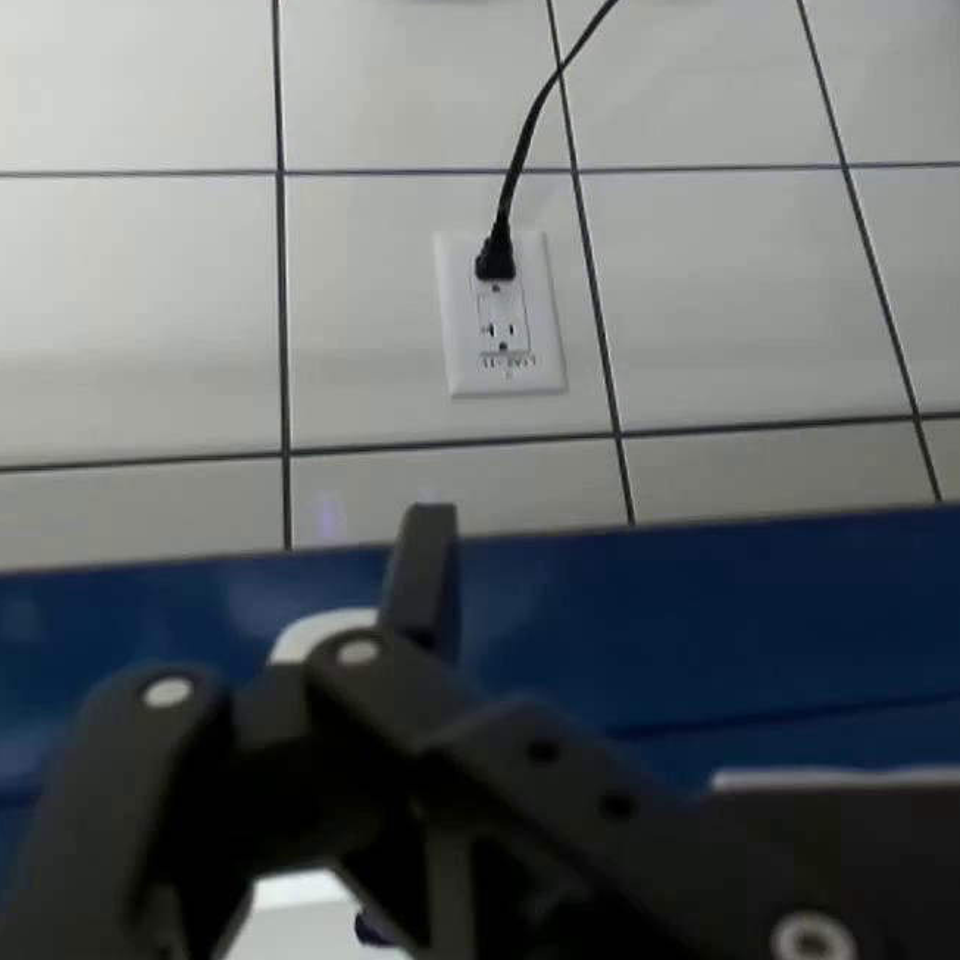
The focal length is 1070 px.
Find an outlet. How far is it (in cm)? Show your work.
Location: (499, 310)
Edges: (443, 318), (554, 306)
Span in the image = sqrt((554 - 443)**2 + (318 - 306)**2) = 112 px
Physical span ~ 7.2 cm
Depth = focal length * physical span / span in the image = 1070 * 7.2 / 112 = 68.8 cm
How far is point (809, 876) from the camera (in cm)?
7.4
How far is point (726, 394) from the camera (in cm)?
69.0
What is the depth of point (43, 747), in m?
0.24
